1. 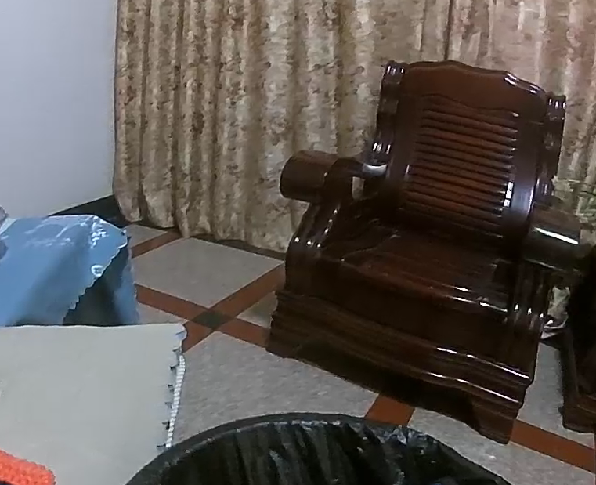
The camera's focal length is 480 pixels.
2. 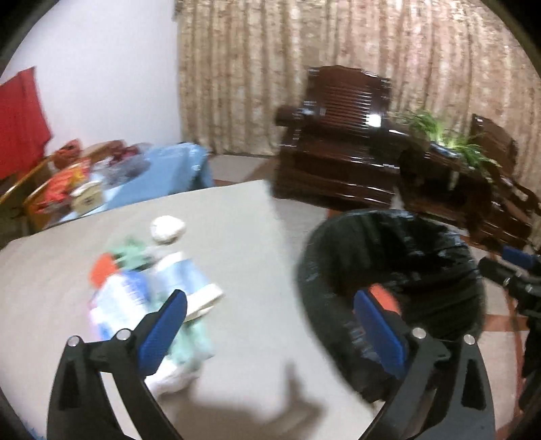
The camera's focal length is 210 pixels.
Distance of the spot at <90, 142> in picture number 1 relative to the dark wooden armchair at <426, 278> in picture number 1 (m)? 2.02 m
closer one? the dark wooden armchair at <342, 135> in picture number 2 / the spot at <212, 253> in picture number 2 the spot at <212, 253> in picture number 2
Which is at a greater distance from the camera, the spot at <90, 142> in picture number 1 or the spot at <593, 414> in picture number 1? the spot at <90, 142> in picture number 1
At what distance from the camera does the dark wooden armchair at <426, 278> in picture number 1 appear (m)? 1.30 m
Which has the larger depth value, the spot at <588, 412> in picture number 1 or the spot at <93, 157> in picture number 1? the spot at <93, 157> in picture number 1
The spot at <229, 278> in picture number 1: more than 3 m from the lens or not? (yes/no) no
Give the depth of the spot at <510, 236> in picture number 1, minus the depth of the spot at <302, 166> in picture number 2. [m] 0.35 m
